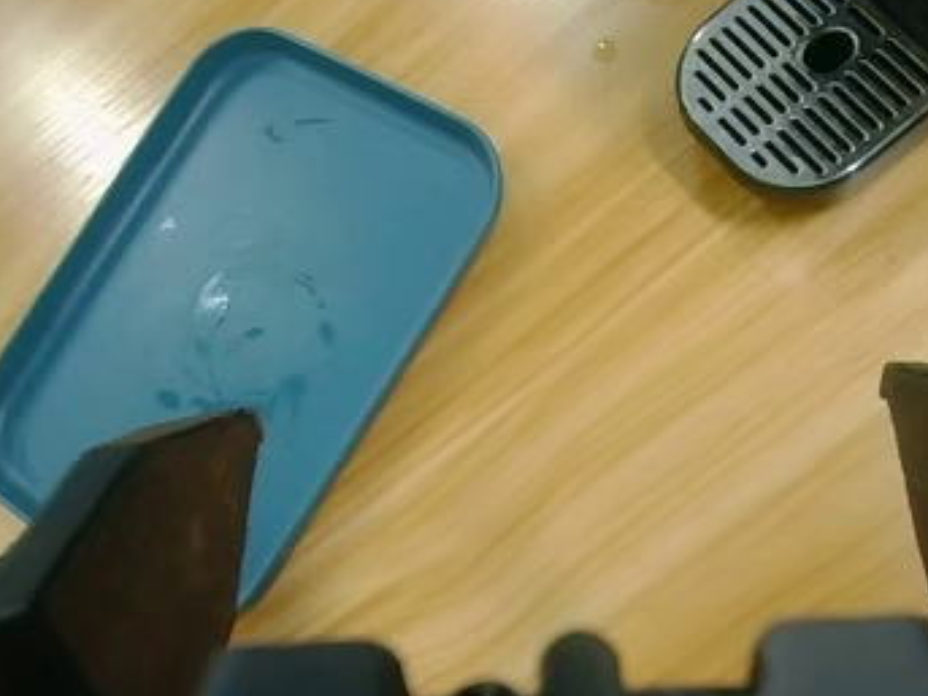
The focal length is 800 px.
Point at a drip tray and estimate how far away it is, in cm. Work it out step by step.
Position in the image: (804, 85)
Edges: (730, 162), (877, 15)
Apparent size = sqrt((877 - 730)**2 + (162 - 15)**2) = 208 px
Physical size ~ 7.4 cm
Depth = focal length * physical size / apparent size = 800 * 7.4 / 208 = 28.5 cm
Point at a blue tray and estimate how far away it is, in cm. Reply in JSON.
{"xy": [293, 220], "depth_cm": 35.2}
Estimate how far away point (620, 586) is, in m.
0.297
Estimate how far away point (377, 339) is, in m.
0.334
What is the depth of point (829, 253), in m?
0.303
